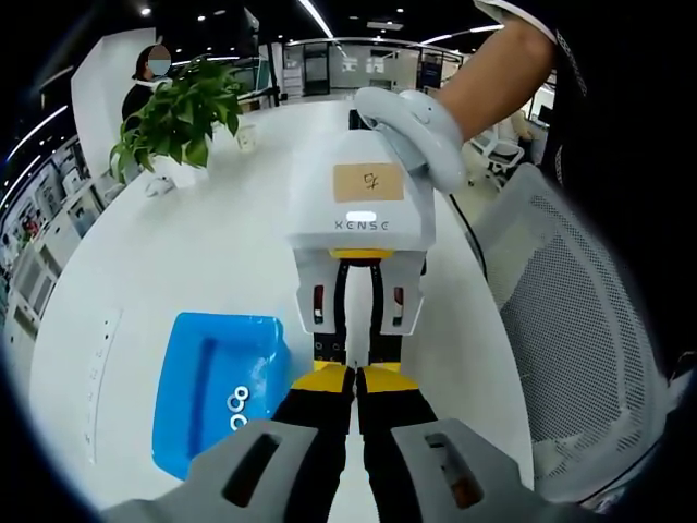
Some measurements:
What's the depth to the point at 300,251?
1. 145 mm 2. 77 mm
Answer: 1
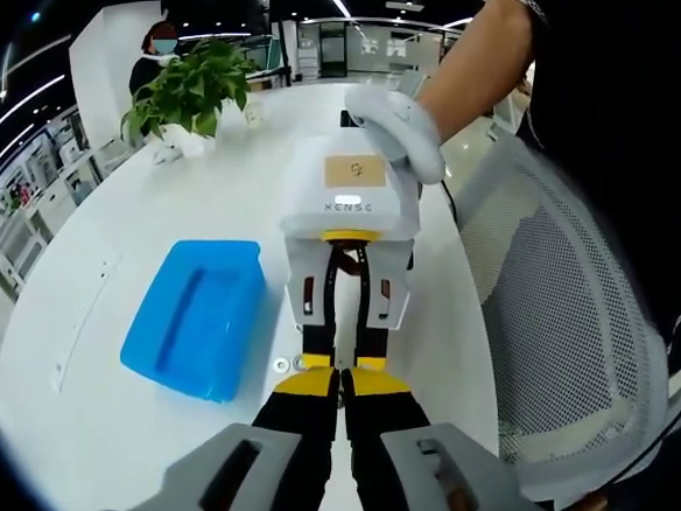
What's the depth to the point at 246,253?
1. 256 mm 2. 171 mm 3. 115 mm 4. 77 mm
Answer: 1
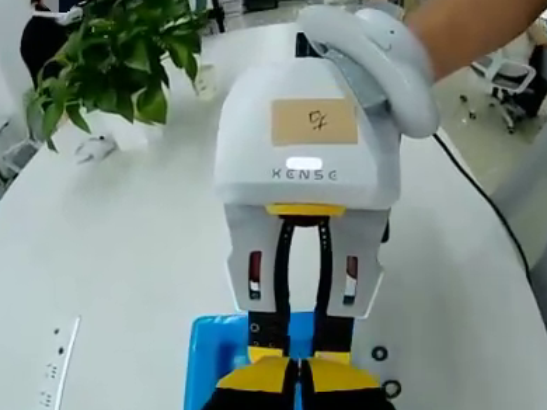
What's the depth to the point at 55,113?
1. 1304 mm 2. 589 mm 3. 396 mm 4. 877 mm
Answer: 3
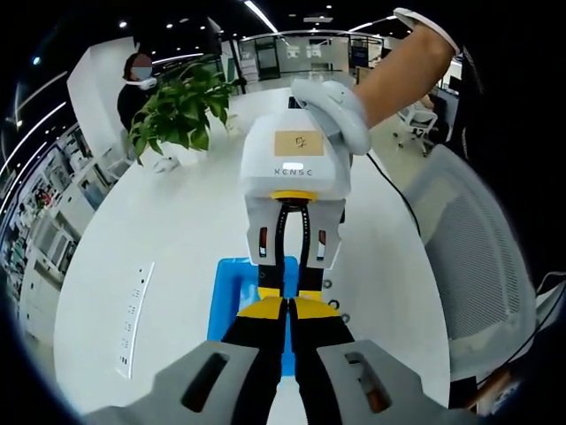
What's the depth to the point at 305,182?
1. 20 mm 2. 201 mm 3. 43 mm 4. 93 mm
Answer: 4
